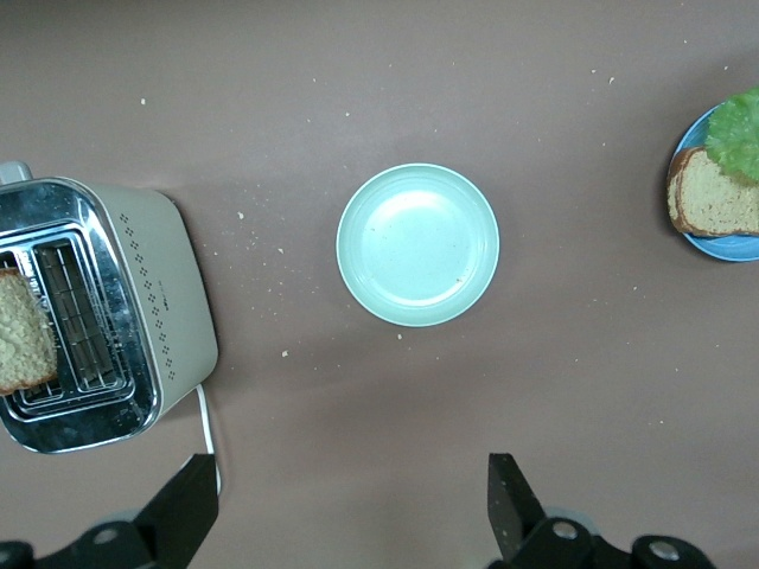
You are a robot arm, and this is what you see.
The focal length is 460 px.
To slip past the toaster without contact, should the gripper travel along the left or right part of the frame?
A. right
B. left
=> A
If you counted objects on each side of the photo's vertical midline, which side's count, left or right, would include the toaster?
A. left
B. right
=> A
